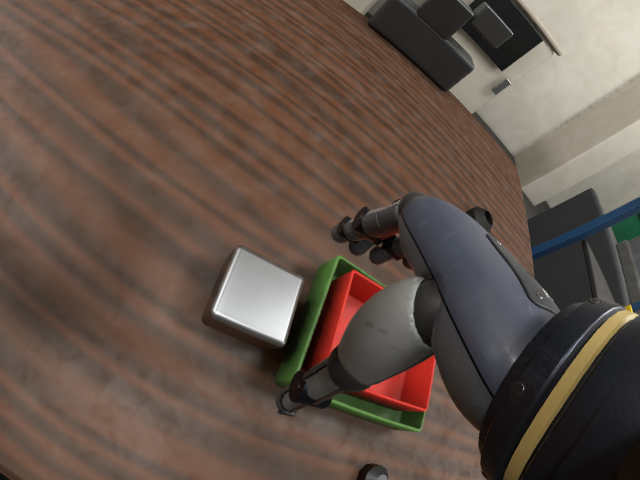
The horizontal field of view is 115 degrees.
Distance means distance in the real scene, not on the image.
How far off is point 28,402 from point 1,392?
0.034 meters

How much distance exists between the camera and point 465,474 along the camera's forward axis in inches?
17.66

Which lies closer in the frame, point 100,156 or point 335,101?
point 100,156

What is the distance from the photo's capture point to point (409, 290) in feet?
0.319

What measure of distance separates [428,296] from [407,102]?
0.877 meters

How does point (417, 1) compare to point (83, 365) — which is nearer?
point (83, 365)

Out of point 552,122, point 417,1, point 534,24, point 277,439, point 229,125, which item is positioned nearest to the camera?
point 277,439

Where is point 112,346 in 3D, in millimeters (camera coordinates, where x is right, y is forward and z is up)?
(-216, 269, -111)

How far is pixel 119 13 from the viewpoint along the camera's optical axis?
0.414 meters

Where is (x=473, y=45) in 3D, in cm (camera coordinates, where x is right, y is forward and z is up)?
(135.7, 221.5, 172.0)

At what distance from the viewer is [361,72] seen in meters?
0.760

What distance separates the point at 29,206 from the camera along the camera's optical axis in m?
0.258

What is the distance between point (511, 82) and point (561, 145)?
6.668 ft

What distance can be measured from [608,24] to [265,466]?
5.258 metres

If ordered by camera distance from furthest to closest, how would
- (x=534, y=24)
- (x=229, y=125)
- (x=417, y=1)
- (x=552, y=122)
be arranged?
(x=552, y=122) > (x=417, y=1) > (x=534, y=24) > (x=229, y=125)

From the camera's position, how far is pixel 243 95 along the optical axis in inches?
19.66

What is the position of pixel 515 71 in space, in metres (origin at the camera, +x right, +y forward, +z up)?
(1.783, 2.230, 1.537)

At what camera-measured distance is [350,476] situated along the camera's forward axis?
0.346m

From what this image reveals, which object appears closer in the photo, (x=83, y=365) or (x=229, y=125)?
(x=83, y=365)

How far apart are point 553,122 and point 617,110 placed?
1.103 meters

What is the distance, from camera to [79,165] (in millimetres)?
309

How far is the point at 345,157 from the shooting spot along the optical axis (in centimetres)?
57.7

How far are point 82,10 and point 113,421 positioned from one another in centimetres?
67.8
